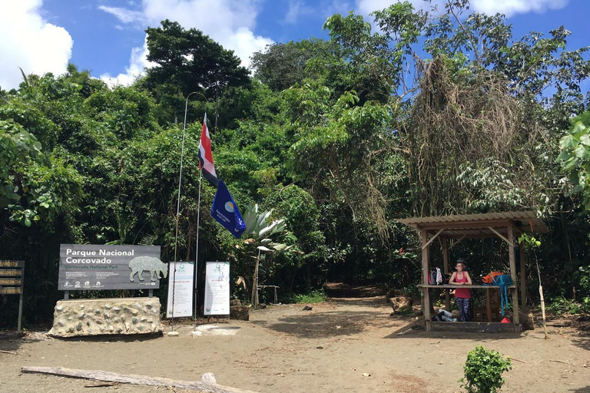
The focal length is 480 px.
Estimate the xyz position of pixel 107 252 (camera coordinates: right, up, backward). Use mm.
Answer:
(-3911, -1180, -10078)

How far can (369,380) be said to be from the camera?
6.61m

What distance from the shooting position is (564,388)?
6.01m

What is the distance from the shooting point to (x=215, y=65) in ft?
104

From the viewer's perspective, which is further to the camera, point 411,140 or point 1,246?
point 411,140

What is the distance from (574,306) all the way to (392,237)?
337 inches

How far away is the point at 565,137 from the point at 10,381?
749 cm

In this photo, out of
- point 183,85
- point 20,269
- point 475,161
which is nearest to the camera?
point 20,269

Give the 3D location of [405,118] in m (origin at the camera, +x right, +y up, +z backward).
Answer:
(3.02, 2.14, -13.21)

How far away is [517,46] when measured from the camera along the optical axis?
1455cm

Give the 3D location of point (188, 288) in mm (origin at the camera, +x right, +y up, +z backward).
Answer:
(-2459, -2121, -11141)

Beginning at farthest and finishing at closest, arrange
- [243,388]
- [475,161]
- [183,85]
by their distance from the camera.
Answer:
[183,85], [475,161], [243,388]

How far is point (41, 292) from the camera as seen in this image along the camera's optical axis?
10.6 meters

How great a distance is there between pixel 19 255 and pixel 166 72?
76.4 ft

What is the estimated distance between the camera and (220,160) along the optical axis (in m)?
22.3

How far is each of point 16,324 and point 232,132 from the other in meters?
18.2

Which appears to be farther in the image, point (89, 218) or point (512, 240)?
point (89, 218)

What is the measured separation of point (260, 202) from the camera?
20.0 m

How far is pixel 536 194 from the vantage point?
446 inches

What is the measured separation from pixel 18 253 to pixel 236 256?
5.84 metres

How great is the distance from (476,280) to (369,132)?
677cm

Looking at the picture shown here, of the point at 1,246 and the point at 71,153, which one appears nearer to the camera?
the point at 1,246

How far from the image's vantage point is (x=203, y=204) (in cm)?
1259
